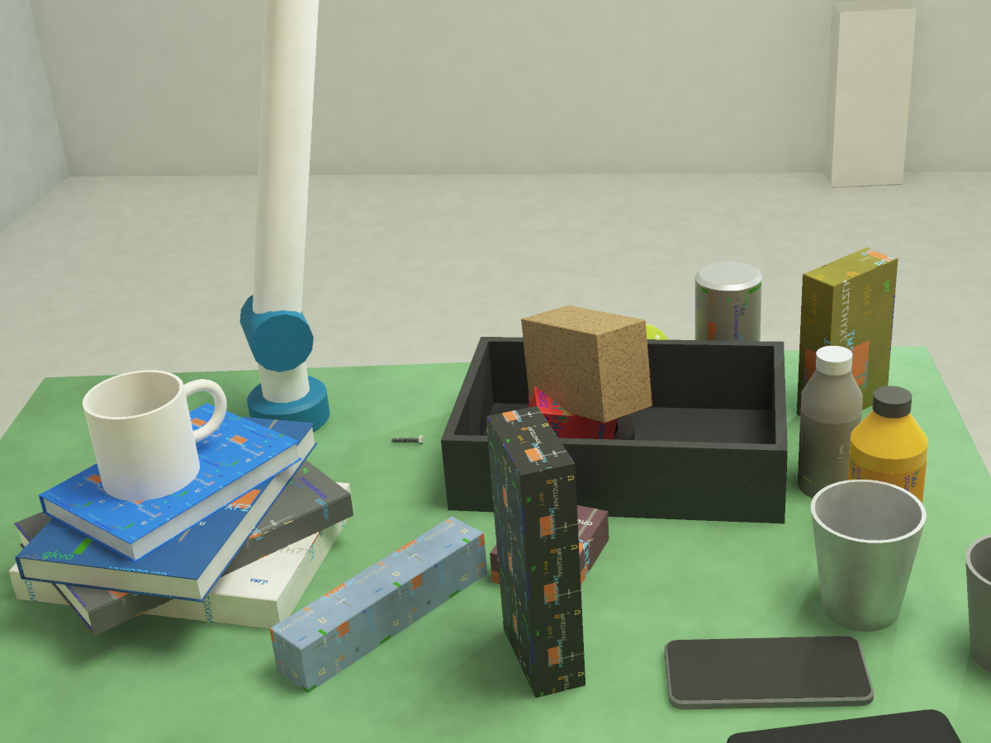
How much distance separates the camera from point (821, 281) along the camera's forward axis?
1.25 metres

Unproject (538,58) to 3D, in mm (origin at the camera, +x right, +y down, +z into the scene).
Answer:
(138, -1014, 4384)

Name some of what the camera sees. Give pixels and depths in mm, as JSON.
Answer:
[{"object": "box", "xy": [588, 362], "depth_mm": 1202}]

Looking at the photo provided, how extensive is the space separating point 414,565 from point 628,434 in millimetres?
283

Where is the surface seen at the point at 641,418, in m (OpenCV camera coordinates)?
(0.145, 0.047, 1.347)

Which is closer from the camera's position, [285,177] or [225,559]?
[225,559]

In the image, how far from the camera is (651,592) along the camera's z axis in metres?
1.11

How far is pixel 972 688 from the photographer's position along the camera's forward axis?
0.99m

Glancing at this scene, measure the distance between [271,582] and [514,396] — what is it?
0.38 m

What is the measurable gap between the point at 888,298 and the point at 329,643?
24.87 inches

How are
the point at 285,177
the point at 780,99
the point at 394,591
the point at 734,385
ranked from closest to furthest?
the point at 394,591 → the point at 285,177 → the point at 734,385 → the point at 780,99

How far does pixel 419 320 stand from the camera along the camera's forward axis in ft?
11.97

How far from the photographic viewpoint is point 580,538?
3.702 feet

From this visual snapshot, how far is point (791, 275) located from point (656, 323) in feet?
1.52

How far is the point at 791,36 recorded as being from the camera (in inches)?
165.91

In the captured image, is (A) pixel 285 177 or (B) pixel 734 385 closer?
(A) pixel 285 177

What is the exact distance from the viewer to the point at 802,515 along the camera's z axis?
46.82 inches

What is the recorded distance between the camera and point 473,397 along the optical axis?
1292mm
